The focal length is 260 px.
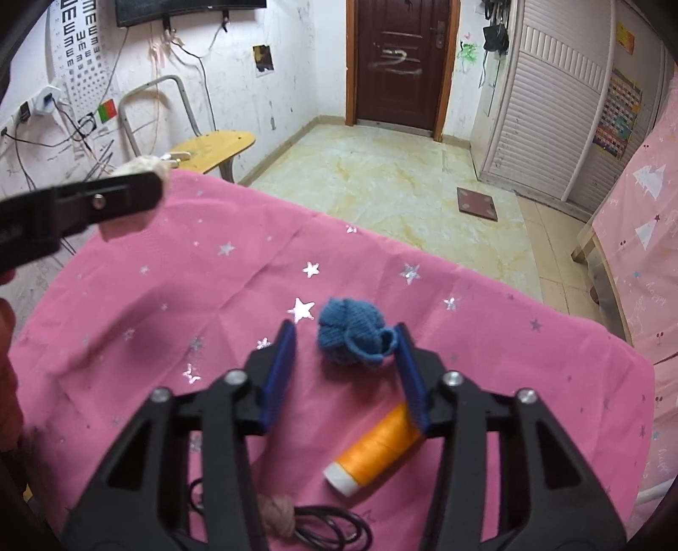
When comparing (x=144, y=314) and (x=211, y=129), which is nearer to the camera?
(x=144, y=314)

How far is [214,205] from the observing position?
0.664ft

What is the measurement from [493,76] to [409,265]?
1935mm

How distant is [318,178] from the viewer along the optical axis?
1.616m

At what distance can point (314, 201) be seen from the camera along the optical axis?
145.8 centimetres

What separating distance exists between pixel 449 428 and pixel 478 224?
4.950 feet

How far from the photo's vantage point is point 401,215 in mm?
1377

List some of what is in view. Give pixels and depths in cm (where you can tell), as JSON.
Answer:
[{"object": "orange thread spool", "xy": [377, 449]}, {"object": "blue knitted ball", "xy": [354, 335], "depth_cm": 10.8}, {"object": "coiled black cord", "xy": [335, 526]}, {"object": "table", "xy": [170, 276], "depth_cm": 15.7}]

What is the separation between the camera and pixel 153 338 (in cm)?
12.6

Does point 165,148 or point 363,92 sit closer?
point 165,148

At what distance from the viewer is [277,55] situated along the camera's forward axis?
51.43 inches

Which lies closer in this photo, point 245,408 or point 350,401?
point 245,408

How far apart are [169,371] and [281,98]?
1982 mm

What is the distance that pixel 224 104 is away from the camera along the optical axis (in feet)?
3.551

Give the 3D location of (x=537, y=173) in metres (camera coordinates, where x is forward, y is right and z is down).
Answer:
(1.398, 1.388, -0.675)

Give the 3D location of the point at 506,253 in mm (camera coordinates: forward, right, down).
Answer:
(1206, 874, -76)

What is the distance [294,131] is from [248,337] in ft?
7.131

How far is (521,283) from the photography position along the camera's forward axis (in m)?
1.082
